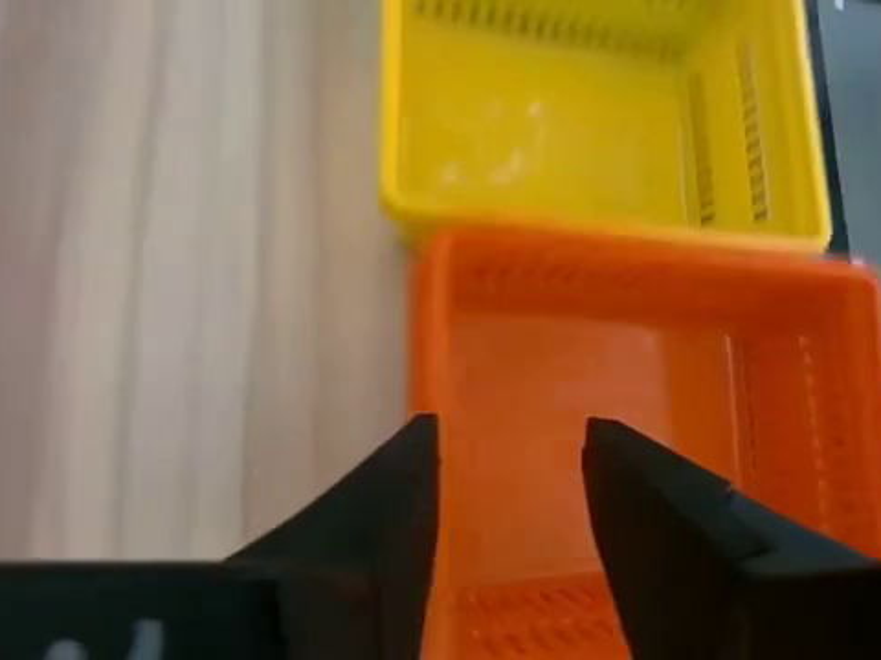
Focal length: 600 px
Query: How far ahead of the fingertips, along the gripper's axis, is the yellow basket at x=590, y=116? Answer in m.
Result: 0.183 meters
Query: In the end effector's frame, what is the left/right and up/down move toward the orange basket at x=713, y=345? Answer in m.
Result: 0.095 meters to the right, 0.038 meters down
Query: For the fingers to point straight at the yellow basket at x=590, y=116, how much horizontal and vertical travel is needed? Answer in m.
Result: 0.045 meters to the right, 0.053 meters up
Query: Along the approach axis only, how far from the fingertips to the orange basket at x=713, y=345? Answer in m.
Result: 0.140 meters
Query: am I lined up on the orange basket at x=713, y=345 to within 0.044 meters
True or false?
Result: False
